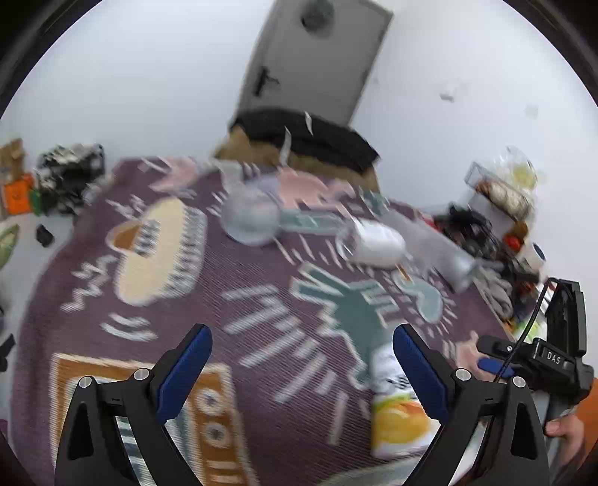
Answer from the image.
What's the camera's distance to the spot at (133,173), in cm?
34.1 centimeters
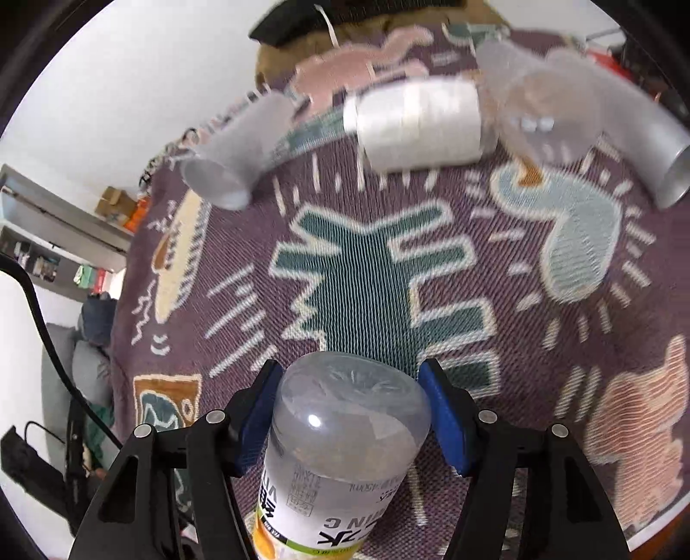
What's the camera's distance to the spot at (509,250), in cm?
14.6 centimeters
